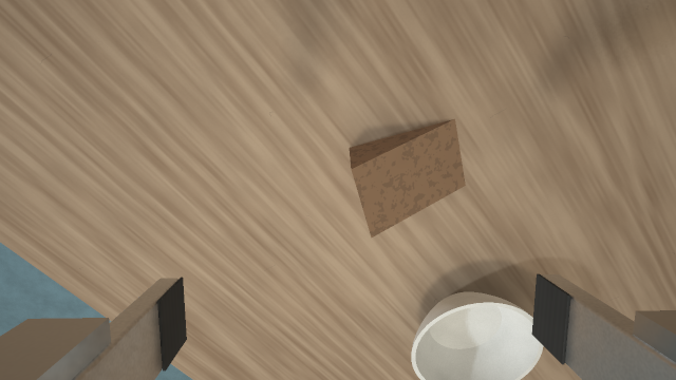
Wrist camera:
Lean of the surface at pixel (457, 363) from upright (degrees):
34
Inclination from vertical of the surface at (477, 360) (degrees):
34
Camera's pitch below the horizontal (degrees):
64
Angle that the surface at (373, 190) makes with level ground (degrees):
27
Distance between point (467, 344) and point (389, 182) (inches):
6
